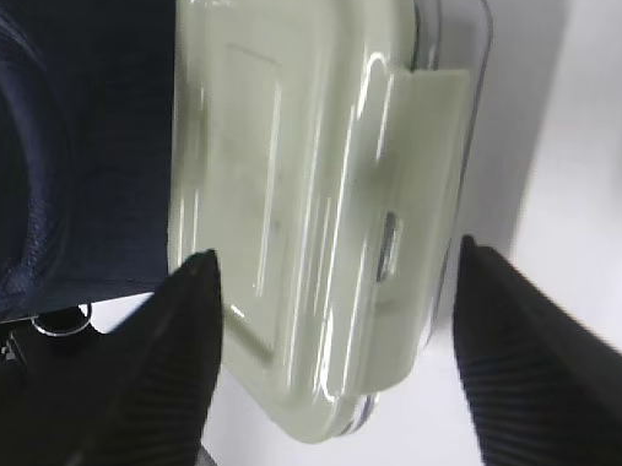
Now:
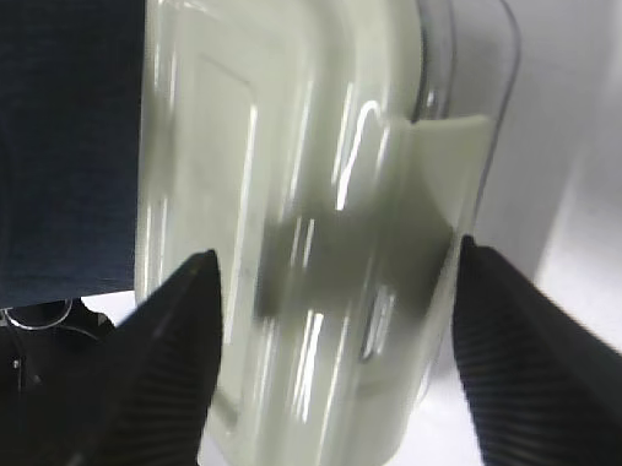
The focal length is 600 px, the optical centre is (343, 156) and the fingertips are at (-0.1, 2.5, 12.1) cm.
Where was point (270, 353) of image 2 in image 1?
[301, 286]
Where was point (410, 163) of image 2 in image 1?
[410, 105]
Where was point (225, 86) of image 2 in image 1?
[252, 67]
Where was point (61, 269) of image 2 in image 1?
[90, 270]
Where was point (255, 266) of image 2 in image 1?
[285, 216]
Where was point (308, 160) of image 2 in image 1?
[328, 116]
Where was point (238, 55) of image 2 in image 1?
[263, 39]
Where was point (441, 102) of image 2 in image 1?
[432, 57]
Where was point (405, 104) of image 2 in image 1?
[404, 58]
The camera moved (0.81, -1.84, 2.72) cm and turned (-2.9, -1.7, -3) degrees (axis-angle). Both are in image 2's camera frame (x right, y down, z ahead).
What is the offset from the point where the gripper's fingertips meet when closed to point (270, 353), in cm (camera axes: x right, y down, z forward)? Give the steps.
Match in image 1: (301, 286)
Lens distortion: small
Corrected for the turn = (301, 286) rotated by (2.9, 1.7, 3) degrees = (313, 252)
Parallax in y = 252 - 353 = -101 px
Pixels from centre = 252 - 156 = 96 px
Depth = (focal length * move down - pixels from centre * move ahead) / parallax = (600 * (-1.84) - 96 * 2.72) / (-101) = (-1104 - 261.12) / (-101) = -1365.12 / (-101) = 13.5 cm
Right of the camera = (x - centre x) * depth / focal length = (270 - 343) * 13.5 / 600 = -1.6 cm
Down from the camera = (y - centre y) * depth / focal length = (353 - 156) * 13.5 / 600 = 4.4 cm
From the fingertips = (right, down, depth) - fingertips = (-1.6, 4.4, 13.5) - (-0.1, 2.5, 12.1) = (-1.5, 1.9, 1.4) cm
Would closing now pinch that exact spot? no
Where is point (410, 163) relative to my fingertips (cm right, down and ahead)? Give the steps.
Match in image 1: (410, 105)
Lens distortion: small
Corrected for the turn = (410, 105) rotated by (2.9, 1.7, 3) degrees = (432, 78)
Parallax in y = 78 - 163 = -85 px
Pixels from centre = 78 - 156 = -78 px
Depth = (focal length * move down - pixels from centre * move ahead) / parallax = (600 * (-1.84) - (-78) * 2.72) / (-85) = (-1104 - (-212.16)) / (-85) = -891.84 / (-85) = 10.5 cm
Right of the camera = (x - centre x) * depth / focal length = (410 - 343) * 10.5 / 600 = 1.2 cm
Down from the camera = (y - centre y) * depth / focal length = (163 - 156) * 10.5 / 600 = 0.1 cm
From the fingertips = (right, down, depth) - fingertips = (1.2, 0.1, 10.5) - (-0.1, 2.5, 12.1) = (1.3, -2.4, -1.6) cm
Would closing now pinch that exact spot? no
